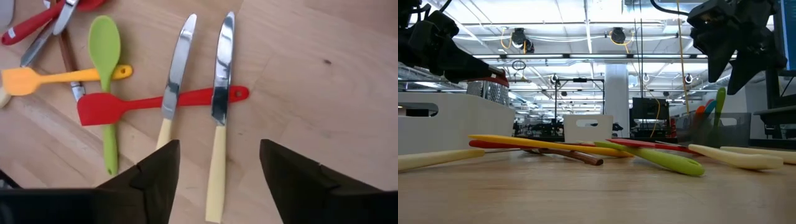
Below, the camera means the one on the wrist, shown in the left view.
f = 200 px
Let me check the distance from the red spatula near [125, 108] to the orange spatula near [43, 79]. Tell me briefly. Somewhere around 0.138 meters.
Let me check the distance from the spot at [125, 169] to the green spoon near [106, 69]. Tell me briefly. Somewhere around 0.135 meters.
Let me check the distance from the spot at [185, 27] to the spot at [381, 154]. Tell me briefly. Somewhere around 0.214 meters.
